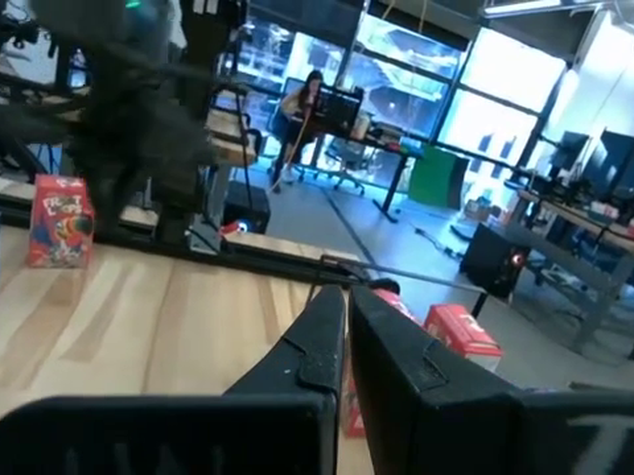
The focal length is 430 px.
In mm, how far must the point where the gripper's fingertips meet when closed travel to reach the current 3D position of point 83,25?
271

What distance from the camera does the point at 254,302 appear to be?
2.189 ft

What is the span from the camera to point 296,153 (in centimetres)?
435.2

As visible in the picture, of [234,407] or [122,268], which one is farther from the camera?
[122,268]

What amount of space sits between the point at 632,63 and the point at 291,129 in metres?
3.557

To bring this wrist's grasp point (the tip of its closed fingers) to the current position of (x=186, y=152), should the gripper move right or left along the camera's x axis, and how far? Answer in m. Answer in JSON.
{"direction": "left", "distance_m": 0.120}

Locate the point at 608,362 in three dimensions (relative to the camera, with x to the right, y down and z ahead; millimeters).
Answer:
(2005, 860, 2945)

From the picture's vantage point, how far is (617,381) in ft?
8.871

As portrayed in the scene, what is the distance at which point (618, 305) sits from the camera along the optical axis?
357.7 cm

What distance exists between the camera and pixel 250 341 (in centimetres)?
57.2

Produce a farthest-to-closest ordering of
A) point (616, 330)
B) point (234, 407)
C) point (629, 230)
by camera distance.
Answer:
1. point (616, 330)
2. point (629, 230)
3. point (234, 407)

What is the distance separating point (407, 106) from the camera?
4.853 m

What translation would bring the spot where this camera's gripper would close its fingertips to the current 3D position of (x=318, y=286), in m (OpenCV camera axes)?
(-0.006, 0.073, 0.685)

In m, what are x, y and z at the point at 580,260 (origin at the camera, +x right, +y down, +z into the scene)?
(2.081, 0.183, 3.381)

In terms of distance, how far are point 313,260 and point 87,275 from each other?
41.1 cm

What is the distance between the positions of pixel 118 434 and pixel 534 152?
5.662m

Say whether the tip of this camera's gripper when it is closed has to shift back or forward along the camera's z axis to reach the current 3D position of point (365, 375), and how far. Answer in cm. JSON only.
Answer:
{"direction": "back", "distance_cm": 2.3}

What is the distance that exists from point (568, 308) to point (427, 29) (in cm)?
315.4

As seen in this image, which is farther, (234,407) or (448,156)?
(448,156)

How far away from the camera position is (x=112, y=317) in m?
0.528

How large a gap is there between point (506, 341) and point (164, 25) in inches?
115.88

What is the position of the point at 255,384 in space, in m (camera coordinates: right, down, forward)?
(-0.009, 0.021, 0.060)

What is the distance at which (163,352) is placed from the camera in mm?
498

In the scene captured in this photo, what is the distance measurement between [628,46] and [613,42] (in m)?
0.147

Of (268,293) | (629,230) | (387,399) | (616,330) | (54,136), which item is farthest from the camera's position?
(616,330)

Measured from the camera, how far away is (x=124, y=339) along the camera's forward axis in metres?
0.499

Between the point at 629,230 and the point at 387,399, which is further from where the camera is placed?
the point at 629,230
